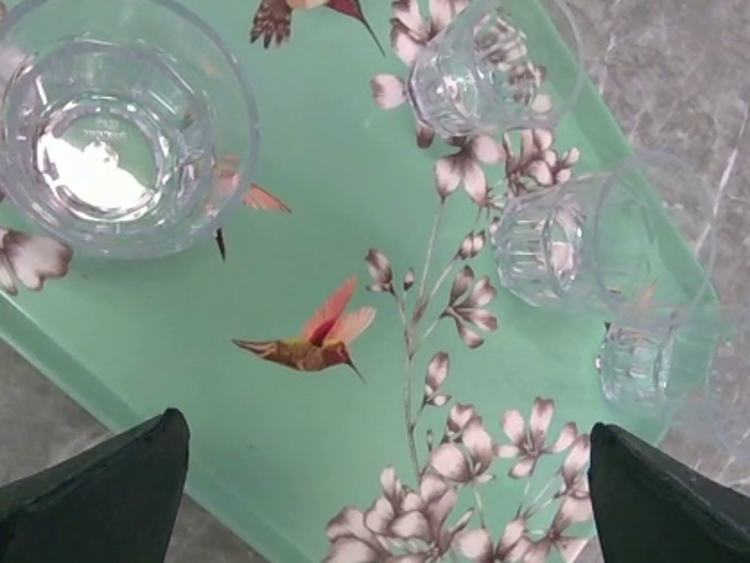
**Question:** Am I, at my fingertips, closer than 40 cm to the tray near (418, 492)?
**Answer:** Yes.

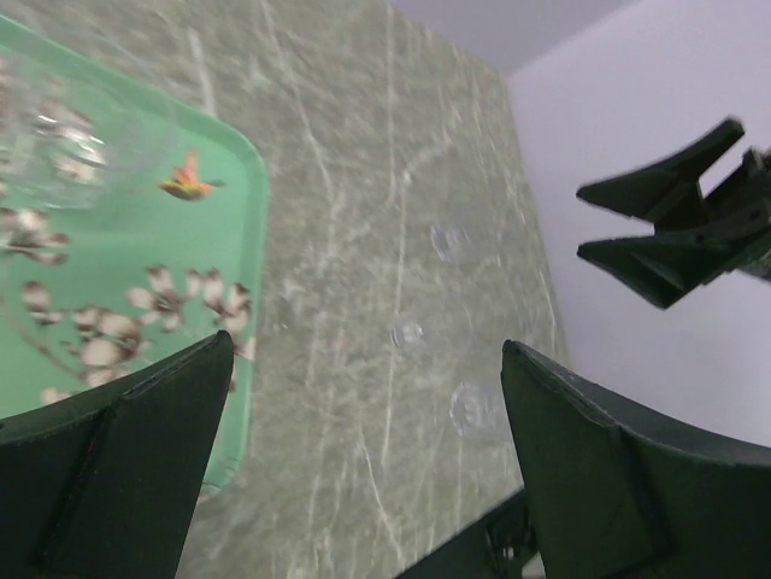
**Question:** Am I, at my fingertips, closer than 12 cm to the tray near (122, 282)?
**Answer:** No.

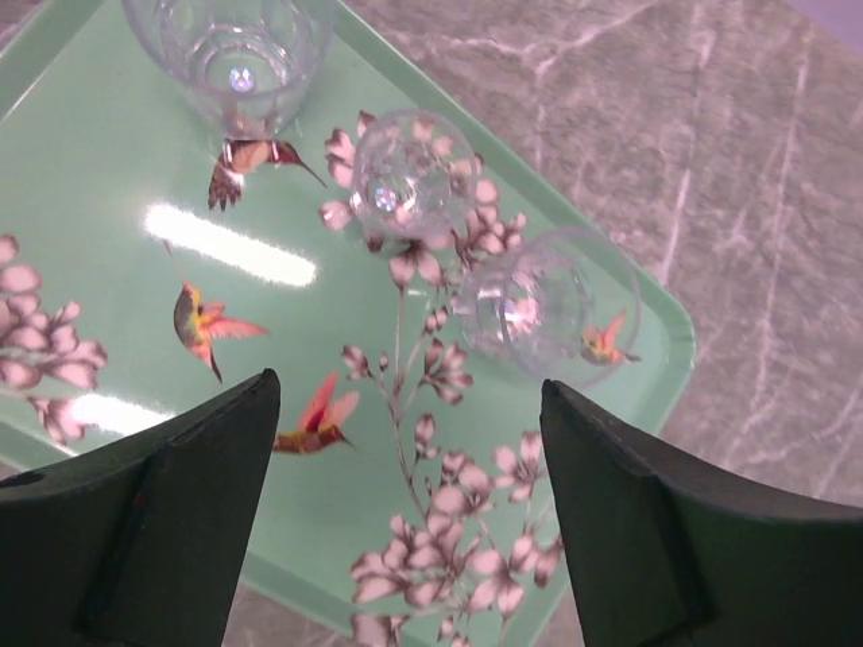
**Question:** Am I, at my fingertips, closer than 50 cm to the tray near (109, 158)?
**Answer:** Yes.

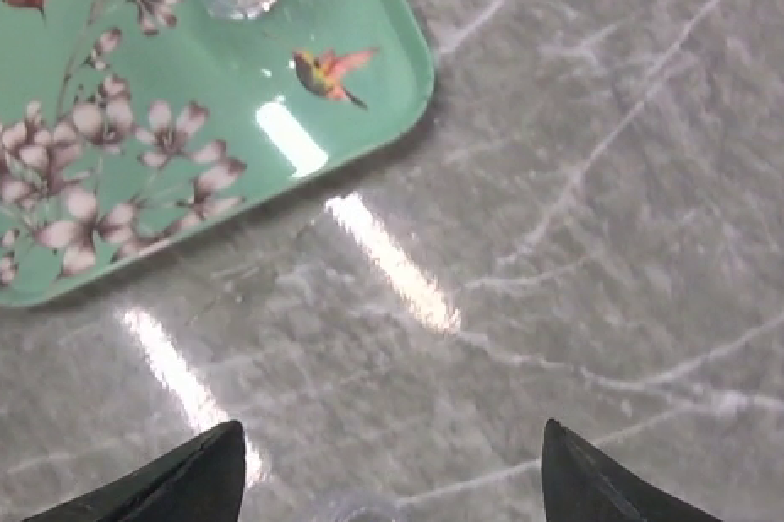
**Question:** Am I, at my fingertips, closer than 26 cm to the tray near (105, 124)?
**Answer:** No.

